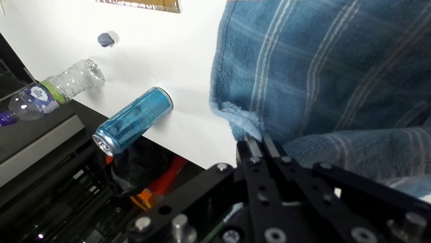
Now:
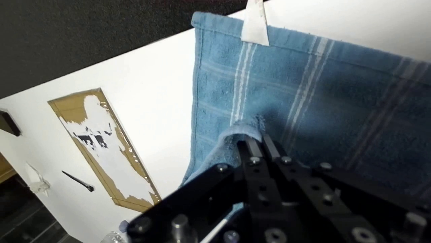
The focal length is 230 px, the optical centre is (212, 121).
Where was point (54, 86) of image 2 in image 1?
out of view
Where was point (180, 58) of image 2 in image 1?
out of view
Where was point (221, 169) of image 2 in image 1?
on the gripper
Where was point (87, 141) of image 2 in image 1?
out of view
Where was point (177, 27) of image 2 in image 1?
out of view
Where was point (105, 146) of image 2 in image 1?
out of view
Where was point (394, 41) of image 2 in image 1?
out of view
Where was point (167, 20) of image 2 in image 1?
out of view
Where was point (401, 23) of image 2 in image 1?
out of view
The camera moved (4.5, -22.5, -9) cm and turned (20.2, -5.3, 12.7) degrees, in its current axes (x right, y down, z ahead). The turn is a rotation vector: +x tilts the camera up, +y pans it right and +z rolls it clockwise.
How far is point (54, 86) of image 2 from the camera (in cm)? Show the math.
Match in image 1: out of view, so can't triangulate
Depth ≈ 43.4 cm
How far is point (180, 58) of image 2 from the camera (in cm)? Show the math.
Match in image 1: out of view, so can't triangulate
Depth ≈ 25.2 cm
